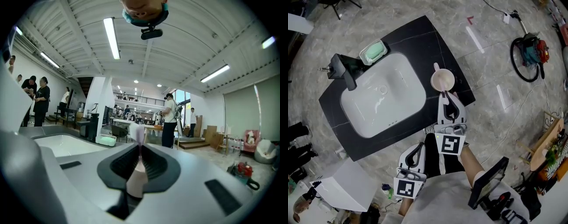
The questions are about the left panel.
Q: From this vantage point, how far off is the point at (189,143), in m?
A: Approximately 1.859 m.
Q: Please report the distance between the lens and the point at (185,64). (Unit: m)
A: Somewhere near 1.664 m.
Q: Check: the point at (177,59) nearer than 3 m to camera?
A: yep
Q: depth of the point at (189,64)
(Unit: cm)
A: It's about 159.1 cm away.
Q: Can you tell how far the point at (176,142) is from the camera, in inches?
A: Around 79.7 in.
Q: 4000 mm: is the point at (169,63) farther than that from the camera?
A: nope
